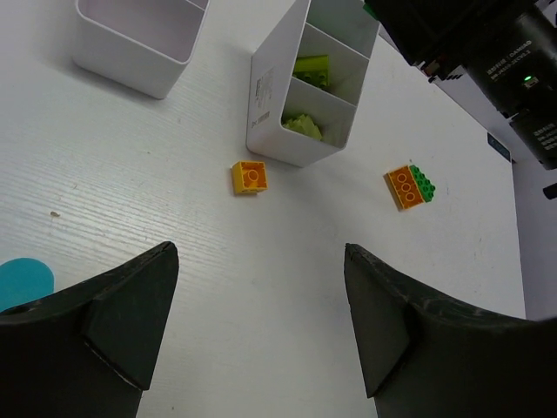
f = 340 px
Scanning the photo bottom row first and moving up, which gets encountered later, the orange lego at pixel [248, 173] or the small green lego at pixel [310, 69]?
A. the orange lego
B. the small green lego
B
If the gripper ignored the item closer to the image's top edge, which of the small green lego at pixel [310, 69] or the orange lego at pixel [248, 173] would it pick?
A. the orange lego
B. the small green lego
A
